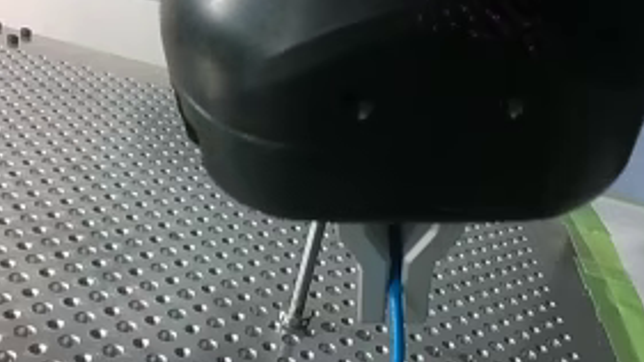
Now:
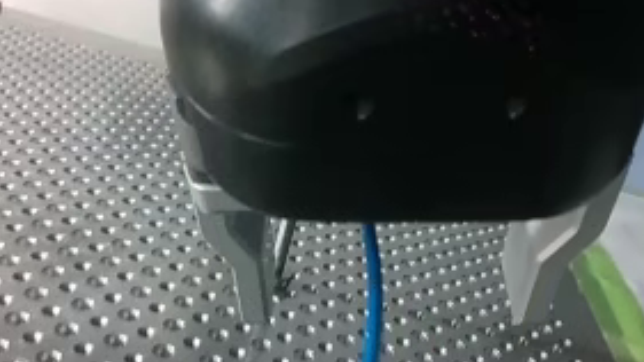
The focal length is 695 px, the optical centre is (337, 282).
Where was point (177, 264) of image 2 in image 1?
[201, 304]
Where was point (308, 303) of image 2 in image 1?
[327, 342]
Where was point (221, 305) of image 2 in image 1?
[242, 347]
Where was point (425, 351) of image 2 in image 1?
out of view
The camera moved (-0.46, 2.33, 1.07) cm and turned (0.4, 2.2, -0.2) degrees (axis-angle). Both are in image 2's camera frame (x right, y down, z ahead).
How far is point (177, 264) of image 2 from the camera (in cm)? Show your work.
Same point in image 1: (201, 304)
Lens distortion: small
With the camera's turn undone = (201, 304) rotated by (-0.4, -2.2, 0.2) degrees = (173, 309)
Disparity in y = 309 - 264 = 45 px
Pixels from centre = 309 - 282 = 27 px
Depth = (focal length * move down - pixels from centre * move ahead) / disparity = (695 * 2.33 - 27 * 1.07) / 45 = (1619.35 - 28.89) / 45 = 1590.46 / 45 = 35.3 cm
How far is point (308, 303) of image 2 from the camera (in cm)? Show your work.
Same point in image 1: (327, 342)
Lens distortion: small
With the camera's turn undone = (327, 342) rotated by (-0.4, -2.2, 0.2) degrees = (300, 347)
Disparity in y = 347 - 303 = 44 px
Pixels from centre = 347 - 282 = 65 px
Depth = (focal length * move down - pixels from centre * move ahead) / disparity = (695 * 2.33 - 65 * 1.07) / 44 = (1619.35 - 69.55) / 44 = 1549.8 / 44 = 35.2 cm
